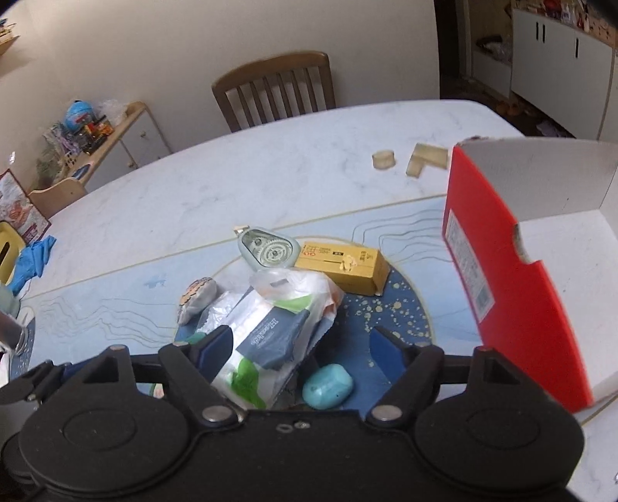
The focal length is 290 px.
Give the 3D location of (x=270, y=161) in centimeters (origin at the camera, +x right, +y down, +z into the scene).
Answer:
(-5.3, -16.1, 43.2)

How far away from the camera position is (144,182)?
512 millimetres

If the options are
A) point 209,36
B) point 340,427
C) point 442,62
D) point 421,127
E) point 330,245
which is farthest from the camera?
point 442,62

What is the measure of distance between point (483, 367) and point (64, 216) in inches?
34.56

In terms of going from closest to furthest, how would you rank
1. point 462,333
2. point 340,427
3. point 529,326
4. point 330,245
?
point 340,427 < point 529,326 < point 462,333 < point 330,245

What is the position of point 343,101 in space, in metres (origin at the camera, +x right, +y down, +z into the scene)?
(0.175, -0.708, 1.105)

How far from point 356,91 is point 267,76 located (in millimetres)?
392

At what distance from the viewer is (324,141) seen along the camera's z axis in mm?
435

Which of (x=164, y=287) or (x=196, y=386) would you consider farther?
(x=164, y=287)

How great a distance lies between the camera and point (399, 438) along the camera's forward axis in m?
0.048

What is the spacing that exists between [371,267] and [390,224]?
0.089 m

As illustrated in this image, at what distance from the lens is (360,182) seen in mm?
356

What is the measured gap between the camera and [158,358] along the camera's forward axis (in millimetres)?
83

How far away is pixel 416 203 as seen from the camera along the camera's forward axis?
12.35 inches

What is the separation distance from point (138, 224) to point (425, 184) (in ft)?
1.459

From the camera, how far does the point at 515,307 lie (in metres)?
0.147

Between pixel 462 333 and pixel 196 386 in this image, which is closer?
pixel 196 386

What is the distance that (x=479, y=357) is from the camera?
0.251 feet

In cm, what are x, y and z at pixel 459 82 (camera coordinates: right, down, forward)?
(151.6, -176.9, 209.1)

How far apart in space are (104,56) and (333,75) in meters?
0.996

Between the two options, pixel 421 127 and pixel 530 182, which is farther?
pixel 421 127

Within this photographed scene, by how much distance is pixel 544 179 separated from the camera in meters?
0.212

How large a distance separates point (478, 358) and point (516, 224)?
0.362 ft
